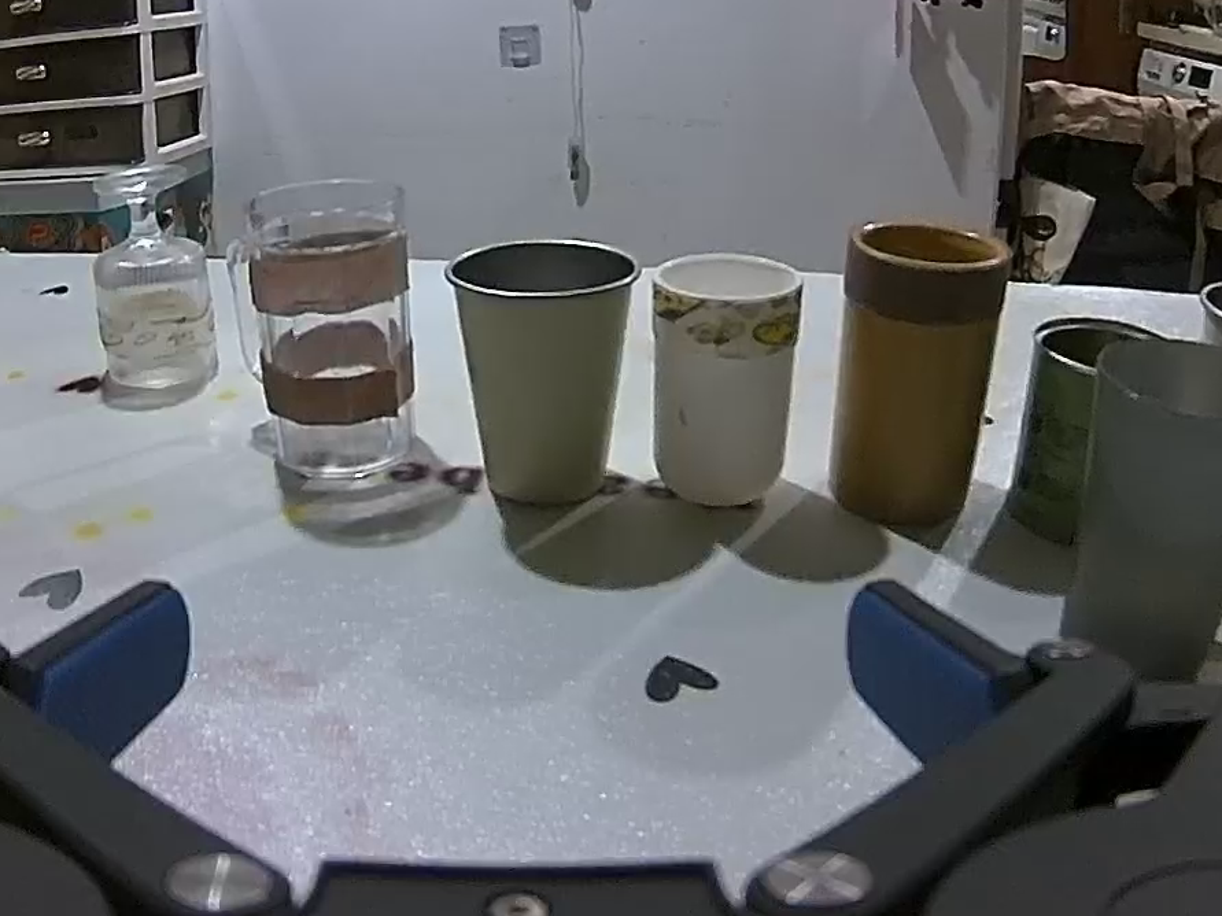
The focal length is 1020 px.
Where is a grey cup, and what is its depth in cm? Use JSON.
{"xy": [539, 305], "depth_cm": 39.6}
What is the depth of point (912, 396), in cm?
39.1
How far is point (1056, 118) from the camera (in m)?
1.247
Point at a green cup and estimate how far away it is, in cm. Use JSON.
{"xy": [1064, 366], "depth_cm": 37.1}
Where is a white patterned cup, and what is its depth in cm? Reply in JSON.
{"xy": [722, 310], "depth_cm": 38.8}
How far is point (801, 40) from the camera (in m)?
1.231
